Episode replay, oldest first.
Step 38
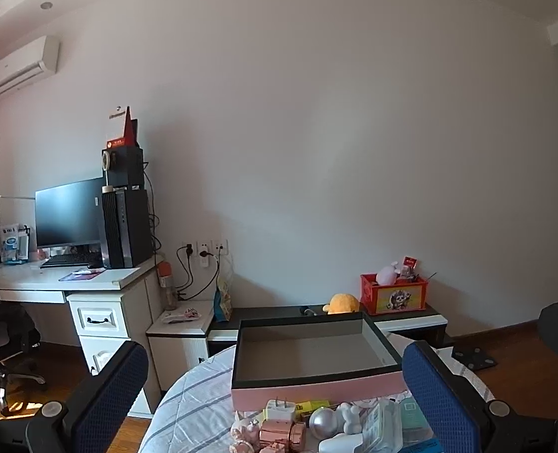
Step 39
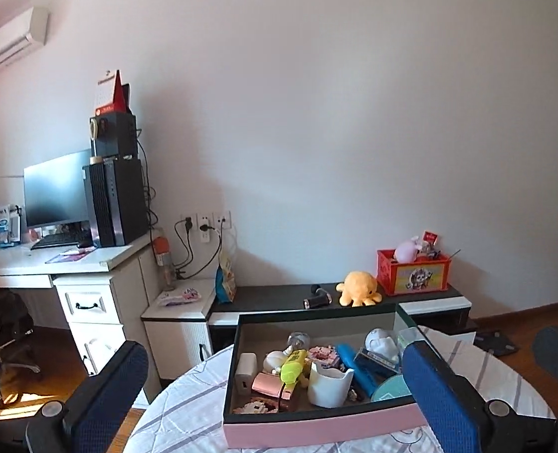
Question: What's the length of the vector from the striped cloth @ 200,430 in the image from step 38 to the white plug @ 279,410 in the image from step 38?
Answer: approx. 0.13 meters

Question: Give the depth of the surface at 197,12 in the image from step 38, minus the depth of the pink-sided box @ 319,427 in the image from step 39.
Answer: 1.25 meters

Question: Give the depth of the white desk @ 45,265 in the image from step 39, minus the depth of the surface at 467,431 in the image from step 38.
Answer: 0.94 meters

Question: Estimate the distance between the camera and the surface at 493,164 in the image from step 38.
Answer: approx. 1.64 meters

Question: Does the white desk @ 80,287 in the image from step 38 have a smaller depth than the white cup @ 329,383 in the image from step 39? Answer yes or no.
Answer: no

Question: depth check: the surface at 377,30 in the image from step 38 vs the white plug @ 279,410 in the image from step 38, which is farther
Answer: the surface at 377,30 in the image from step 38

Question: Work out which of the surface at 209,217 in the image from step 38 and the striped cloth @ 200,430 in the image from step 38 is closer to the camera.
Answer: the striped cloth @ 200,430 in the image from step 38

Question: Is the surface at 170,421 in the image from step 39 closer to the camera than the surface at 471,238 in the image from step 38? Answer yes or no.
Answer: yes

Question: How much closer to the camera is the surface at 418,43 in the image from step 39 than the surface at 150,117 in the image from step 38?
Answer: 0.25 meters

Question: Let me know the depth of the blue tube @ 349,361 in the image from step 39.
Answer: approx. 0.39 meters

